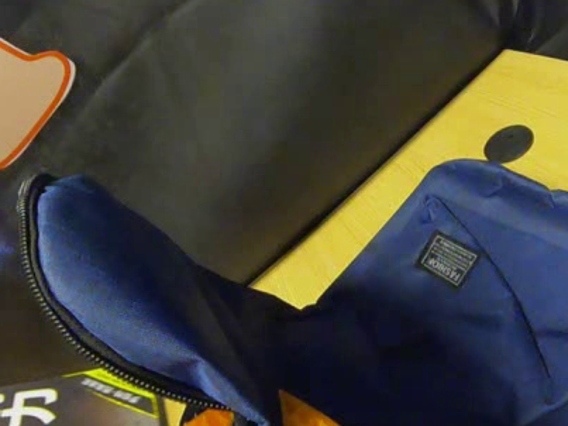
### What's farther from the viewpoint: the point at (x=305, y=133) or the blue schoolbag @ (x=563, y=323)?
point at (x=305, y=133)

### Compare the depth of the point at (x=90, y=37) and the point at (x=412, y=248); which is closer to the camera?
point at (x=412, y=248)

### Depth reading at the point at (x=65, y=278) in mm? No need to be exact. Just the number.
111

